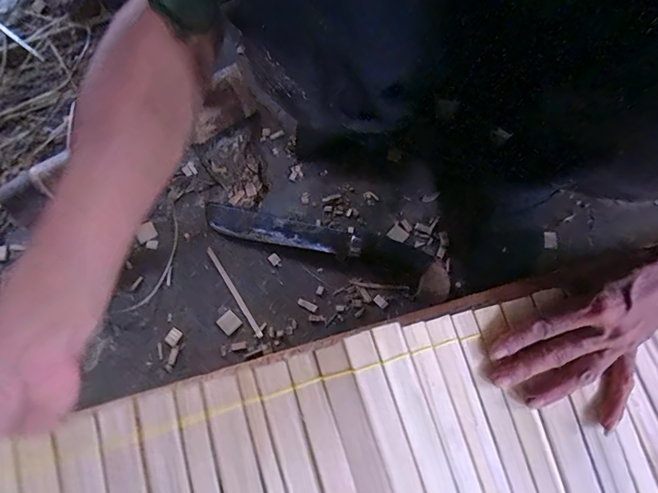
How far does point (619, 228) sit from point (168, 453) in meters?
0.55

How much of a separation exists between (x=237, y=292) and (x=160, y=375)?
131mm

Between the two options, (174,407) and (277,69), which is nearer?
(277,69)

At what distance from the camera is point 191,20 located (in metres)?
0.26

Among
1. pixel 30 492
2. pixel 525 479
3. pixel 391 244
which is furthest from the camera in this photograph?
pixel 391 244

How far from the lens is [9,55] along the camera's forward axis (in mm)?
646

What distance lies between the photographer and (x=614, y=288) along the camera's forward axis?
305mm

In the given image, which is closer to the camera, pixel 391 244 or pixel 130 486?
pixel 130 486

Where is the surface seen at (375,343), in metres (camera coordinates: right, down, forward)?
(0.038, 0.080, 0.324)

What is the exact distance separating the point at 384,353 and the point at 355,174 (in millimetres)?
310

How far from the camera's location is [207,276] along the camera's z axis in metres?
0.52

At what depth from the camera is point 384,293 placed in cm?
50.4

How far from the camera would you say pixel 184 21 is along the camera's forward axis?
0.26 metres

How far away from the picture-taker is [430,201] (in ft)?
1.82

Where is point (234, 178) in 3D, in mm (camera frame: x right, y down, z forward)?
(-139, -100, 580)

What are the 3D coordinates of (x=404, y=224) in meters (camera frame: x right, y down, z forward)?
(0.104, -0.030, 0.539)

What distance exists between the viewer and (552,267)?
1.694ft

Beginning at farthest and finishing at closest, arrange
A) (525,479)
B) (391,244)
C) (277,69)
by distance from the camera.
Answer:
(391,244), (525,479), (277,69)

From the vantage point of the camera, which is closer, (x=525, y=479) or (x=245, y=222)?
(x=525, y=479)

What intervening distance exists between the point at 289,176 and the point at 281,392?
0.33 meters

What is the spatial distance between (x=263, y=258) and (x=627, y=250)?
1.487 feet

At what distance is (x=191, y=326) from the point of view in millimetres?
492

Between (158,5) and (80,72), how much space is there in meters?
0.49
